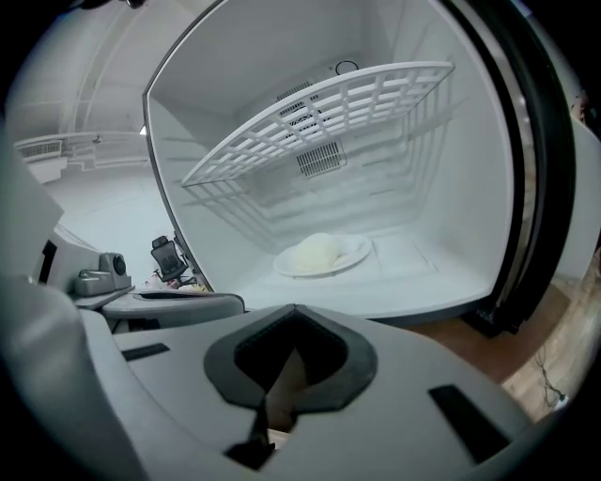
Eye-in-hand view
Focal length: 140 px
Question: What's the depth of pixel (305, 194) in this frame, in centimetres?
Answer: 31.7 centimetres

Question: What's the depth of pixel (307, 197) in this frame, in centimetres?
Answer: 31.8 centimetres

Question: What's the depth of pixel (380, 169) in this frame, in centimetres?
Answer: 24.6 centimetres

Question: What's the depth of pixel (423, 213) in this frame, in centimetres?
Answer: 21.5 centimetres

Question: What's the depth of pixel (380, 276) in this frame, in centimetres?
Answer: 16.4 centimetres

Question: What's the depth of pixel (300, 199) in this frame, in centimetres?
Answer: 32.5 centimetres

